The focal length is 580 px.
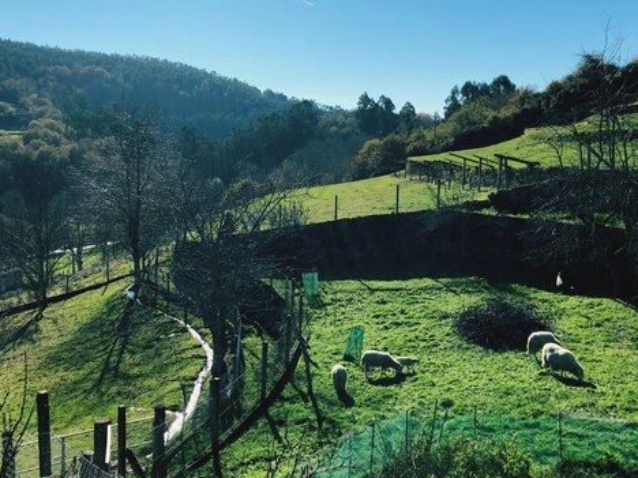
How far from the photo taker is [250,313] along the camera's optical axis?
116 ft

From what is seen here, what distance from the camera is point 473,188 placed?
4773 centimetres

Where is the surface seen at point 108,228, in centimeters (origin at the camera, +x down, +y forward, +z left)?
(-107, 5689, 2068)

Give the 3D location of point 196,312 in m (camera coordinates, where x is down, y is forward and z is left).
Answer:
(3.61, 28.60, 6.00)

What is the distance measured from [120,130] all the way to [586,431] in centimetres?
3584

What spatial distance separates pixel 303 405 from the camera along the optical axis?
765 inches

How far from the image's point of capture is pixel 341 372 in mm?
20926

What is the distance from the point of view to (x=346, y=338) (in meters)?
27.6

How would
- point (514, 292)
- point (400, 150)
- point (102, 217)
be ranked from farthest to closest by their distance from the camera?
point (400, 150)
point (102, 217)
point (514, 292)

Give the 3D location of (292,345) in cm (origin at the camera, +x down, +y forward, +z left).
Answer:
(470, 2587, 118)

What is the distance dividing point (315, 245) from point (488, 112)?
4398 cm

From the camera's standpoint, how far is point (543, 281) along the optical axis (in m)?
36.1

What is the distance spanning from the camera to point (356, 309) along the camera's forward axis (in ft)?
108

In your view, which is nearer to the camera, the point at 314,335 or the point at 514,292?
the point at 314,335

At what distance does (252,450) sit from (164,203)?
15.3 meters

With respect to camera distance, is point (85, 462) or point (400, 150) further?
point (400, 150)

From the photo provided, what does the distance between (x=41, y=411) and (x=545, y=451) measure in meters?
11.5

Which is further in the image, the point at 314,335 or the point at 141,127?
the point at 141,127

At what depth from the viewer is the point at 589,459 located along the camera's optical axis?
13.5m

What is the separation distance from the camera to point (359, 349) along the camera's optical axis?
24.7m

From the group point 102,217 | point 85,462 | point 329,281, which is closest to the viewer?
point 85,462

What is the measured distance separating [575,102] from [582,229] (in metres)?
34.1

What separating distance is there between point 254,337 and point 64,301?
70.9 feet
